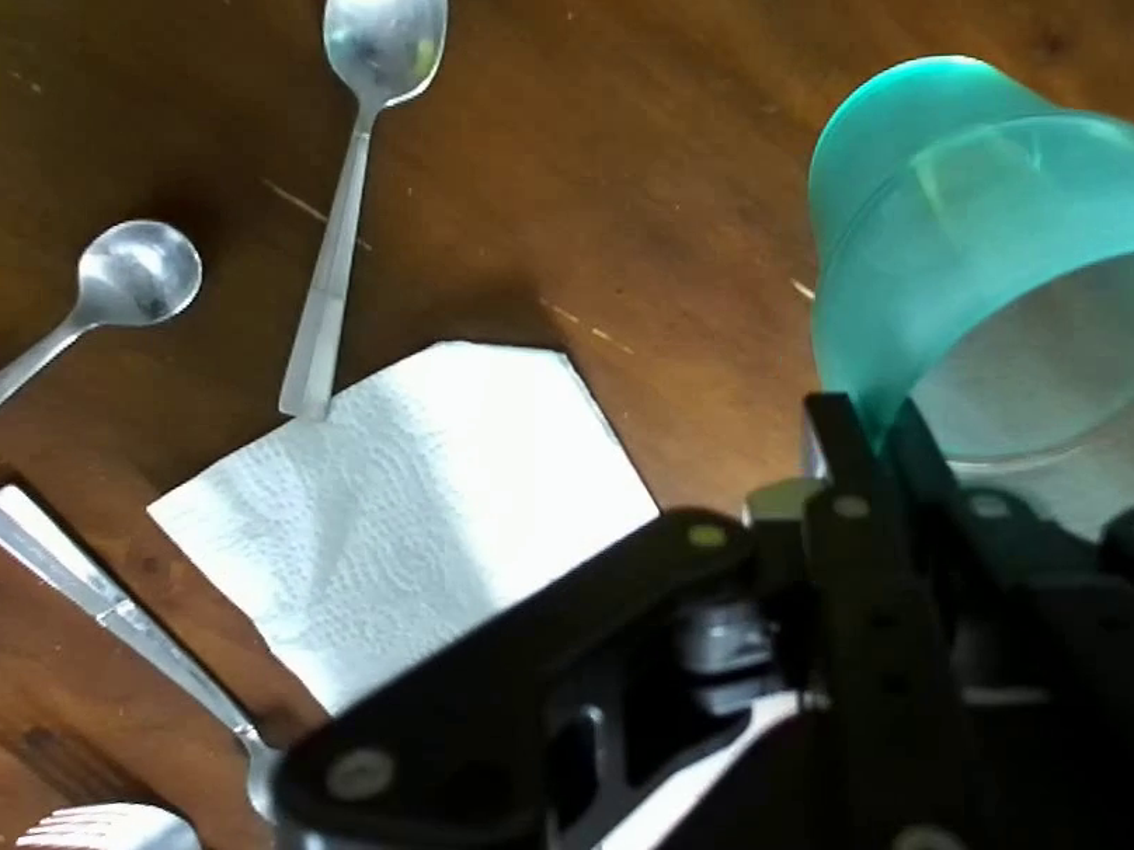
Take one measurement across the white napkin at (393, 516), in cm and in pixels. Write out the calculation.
Physical size ≈ 14.5 cm
Edge pixels: (242, 609), (590, 395)
Apparent size = √((590 − 242)² + (609 − 395)²) = 409 px
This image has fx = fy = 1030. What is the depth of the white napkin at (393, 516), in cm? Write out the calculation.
Depth = focal length × physical size / apparent size = 1030 × 14.5 / 409 = 36.5 cm
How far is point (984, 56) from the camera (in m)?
0.343
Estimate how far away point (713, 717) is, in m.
0.123
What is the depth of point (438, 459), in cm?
35.8
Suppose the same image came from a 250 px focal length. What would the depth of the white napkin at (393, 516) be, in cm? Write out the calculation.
Depth = focal length × physical size / apparent size = 250 × 14.5 / 409 = 8.9 cm
